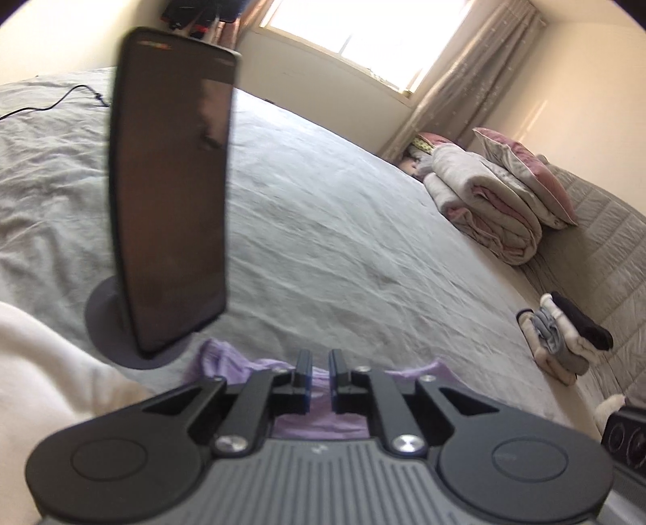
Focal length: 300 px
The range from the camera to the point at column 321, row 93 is 208.2 centimetres.
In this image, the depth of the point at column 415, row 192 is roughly 117.9 centimetres.
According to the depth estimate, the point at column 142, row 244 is 12.1 centimetres from the camera.
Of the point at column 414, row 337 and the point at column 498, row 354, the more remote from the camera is the point at column 498, row 354.
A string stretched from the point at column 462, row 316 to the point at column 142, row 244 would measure 49.6 centimetres.
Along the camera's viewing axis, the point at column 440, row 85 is 184.8 centimetres out.
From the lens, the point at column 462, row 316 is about 48.4 centimetres away.
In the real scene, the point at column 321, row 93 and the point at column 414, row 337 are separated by 236.3 centimetres, point to point.
